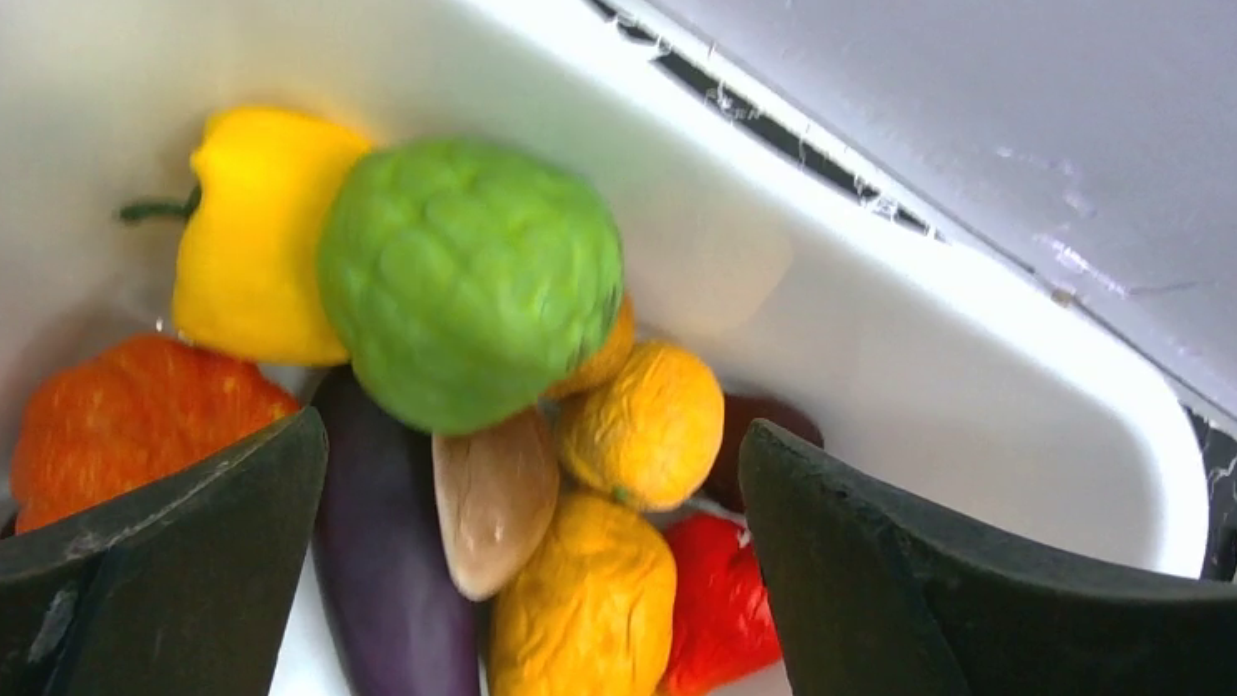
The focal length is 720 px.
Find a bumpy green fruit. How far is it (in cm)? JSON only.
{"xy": [470, 263], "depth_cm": 14.7}
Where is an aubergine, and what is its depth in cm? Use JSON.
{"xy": [402, 618], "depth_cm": 22.0}
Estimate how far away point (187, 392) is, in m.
0.193
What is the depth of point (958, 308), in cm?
17.1
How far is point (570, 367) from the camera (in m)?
0.164
